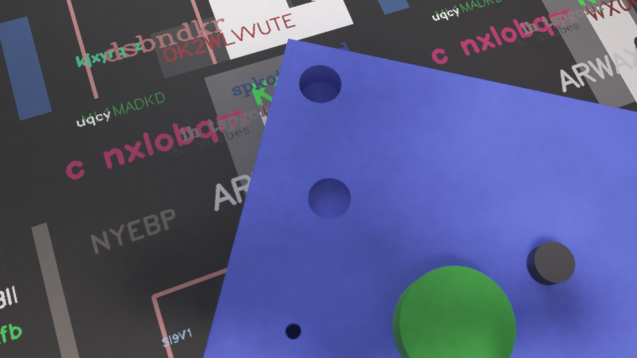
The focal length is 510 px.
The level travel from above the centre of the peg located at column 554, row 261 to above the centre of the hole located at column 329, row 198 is 9.3 centimeters.
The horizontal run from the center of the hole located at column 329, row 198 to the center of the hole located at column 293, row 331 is 5.5 centimeters.
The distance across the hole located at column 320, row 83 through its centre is 1.9 centimeters.
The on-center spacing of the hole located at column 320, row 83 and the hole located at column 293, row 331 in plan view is 10.6 centimeters.
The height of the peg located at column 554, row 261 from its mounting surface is 0.8 centimeters.
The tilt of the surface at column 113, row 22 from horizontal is 0 degrees.
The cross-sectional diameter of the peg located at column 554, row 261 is 1.7 centimeters.
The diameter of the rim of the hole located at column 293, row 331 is 0.6 centimeters.
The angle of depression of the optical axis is 71 degrees.
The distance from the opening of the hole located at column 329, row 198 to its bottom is 0.6 centimeters.
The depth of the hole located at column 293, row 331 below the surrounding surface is 1.2 centimeters.
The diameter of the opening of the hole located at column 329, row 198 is 1.8 centimeters.
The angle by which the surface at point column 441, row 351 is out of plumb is 90 degrees.
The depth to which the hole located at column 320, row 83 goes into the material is 1.5 centimeters.
